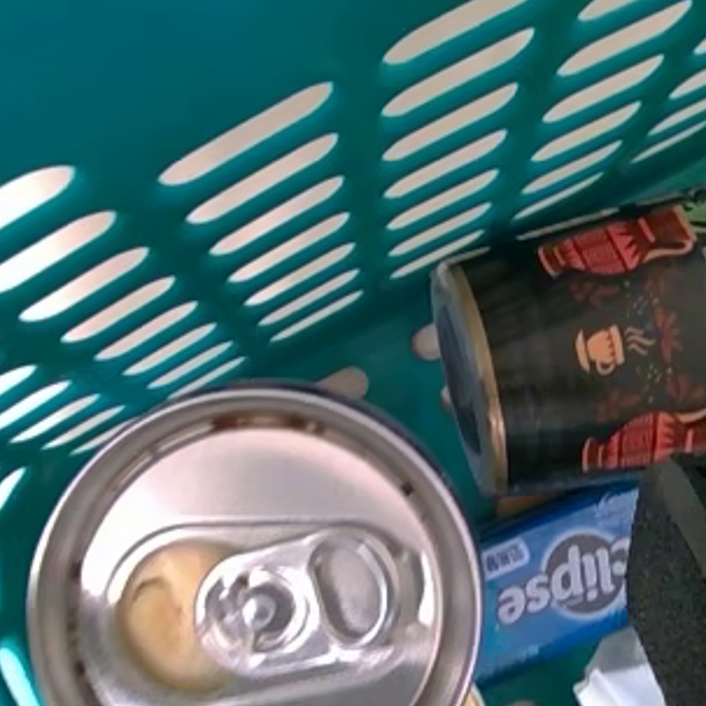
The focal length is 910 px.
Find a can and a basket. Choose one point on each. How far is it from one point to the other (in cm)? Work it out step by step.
Can: at (255, 583), depth ≈ 10.9 cm
Basket: at (17, 154), depth ≈ 9.6 cm
Gap across the image ≈ 5.4 cm
Depth gap = 10.9 - 9.6 = 1.3 cm
Distance = sqrt(gap across the image^2 + depth gap^2) = sqrt(5.4^2 + 1.3^2) = 5.6 cm
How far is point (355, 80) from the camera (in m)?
0.121
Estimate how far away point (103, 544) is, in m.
0.110
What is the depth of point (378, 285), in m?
0.224
